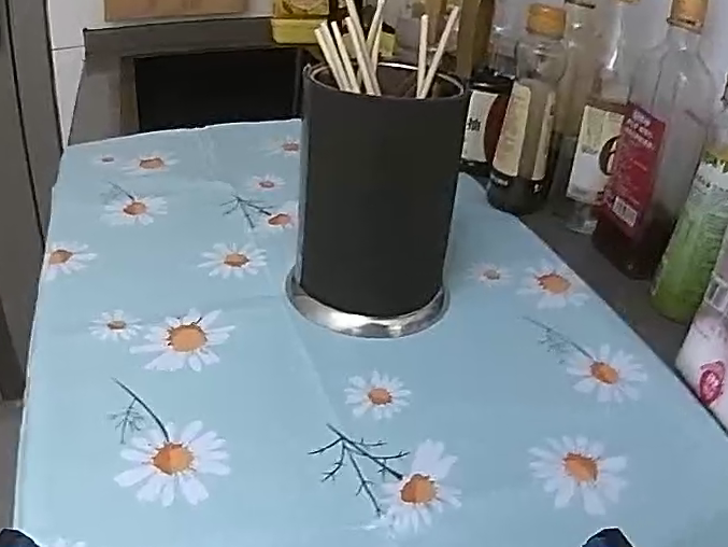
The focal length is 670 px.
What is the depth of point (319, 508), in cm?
33.3
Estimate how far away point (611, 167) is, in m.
0.530
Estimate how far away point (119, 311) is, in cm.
45.7
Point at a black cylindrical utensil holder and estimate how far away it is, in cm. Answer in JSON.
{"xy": [376, 156], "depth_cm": 37.3}
